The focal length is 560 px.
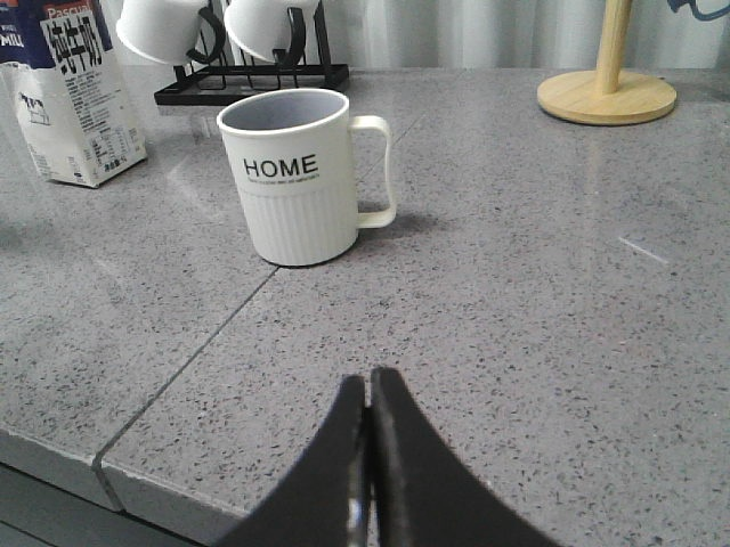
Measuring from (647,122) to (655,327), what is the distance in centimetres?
29.3

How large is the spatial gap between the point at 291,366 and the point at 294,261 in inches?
3.64

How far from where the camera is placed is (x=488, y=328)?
0.308m

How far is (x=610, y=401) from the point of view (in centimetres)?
25.9

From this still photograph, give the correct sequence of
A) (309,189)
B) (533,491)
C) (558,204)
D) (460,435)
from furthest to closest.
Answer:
(558,204) → (309,189) → (460,435) → (533,491)

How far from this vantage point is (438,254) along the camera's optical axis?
37.3 centimetres

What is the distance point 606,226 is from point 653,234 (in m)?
0.028

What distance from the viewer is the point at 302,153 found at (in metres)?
0.329

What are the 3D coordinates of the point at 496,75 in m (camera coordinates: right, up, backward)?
(0.163, 0.222, -0.680)

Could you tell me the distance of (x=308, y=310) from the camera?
1.106ft

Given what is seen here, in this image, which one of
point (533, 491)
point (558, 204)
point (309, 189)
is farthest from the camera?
point (558, 204)

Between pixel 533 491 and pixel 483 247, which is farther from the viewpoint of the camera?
pixel 483 247

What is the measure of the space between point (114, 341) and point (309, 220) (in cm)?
13.6

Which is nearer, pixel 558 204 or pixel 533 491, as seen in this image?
pixel 533 491

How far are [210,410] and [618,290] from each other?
0.234m

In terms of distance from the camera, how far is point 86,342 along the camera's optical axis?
0.334 metres

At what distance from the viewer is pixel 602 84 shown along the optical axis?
1.806 ft

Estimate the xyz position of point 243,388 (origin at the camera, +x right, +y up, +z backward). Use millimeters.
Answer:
(-61, -66, -290)

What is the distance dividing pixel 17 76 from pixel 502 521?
551 millimetres

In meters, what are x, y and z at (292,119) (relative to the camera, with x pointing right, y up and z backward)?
(-0.047, 0.097, -0.384)

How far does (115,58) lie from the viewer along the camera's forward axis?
508mm

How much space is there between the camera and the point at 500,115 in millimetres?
569

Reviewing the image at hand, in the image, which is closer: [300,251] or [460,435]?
[460,435]
